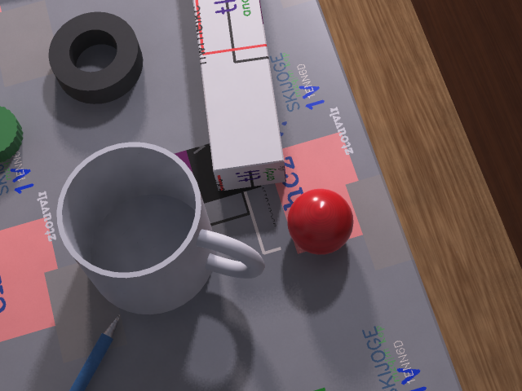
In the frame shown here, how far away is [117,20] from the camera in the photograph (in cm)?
65.3

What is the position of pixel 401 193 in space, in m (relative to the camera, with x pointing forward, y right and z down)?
(1.576, 0.227, -0.003)

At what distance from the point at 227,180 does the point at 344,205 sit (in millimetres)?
77

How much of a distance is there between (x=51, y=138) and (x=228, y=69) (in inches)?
5.02

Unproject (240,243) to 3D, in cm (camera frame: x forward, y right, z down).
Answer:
(54.0, -1.1, 2.7)

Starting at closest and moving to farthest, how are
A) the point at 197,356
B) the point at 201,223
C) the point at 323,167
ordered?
1. the point at 201,223
2. the point at 197,356
3. the point at 323,167

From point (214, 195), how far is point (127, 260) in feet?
0.223

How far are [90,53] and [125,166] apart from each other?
12.5 centimetres

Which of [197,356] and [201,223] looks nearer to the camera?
[201,223]

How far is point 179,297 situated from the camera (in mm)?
581

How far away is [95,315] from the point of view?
59.7 centimetres

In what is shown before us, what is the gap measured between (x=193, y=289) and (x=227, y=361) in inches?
1.86

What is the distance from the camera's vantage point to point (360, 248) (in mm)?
603

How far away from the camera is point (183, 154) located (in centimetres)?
63.4

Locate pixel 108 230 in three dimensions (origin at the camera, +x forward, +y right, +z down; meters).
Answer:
(0.613, -0.095, 0.022)

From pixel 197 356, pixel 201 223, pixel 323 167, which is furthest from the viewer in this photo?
pixel 323 167

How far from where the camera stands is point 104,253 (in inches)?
23.92

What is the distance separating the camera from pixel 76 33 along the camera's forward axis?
65.1cm

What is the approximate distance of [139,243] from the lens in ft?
1.997

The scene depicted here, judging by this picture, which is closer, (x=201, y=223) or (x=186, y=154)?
(x=201, y=223)

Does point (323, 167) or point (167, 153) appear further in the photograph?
point (323, 167)

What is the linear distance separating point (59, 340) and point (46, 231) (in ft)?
0.236

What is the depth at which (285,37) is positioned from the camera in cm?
66.2
